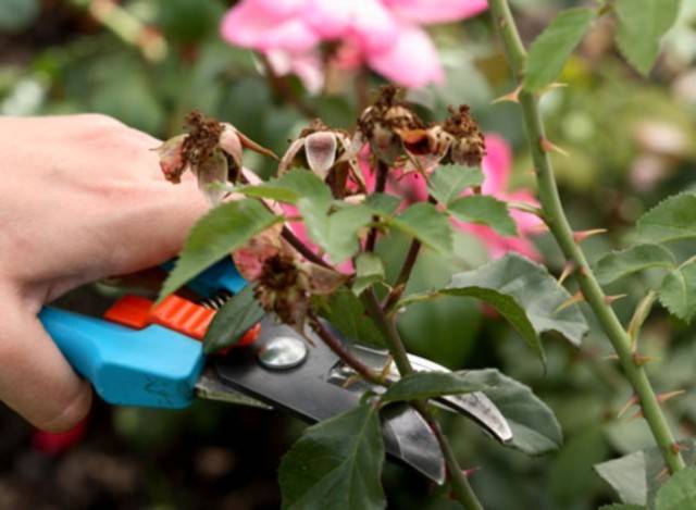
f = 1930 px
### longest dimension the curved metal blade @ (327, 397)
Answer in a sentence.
The longest side of the curved metal blade @ (327, 397) is approximately 7.4 cm.

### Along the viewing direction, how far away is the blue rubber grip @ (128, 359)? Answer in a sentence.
The blue rubber grip @ (128, 359) is at a depth of 60.7 cm.

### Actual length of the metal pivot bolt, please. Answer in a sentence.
The longest measurement of the metal pivot bolt is around 1.6 cm.

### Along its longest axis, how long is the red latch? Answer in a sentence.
Measured along its longest side, the red latch is about 4.9 cm.

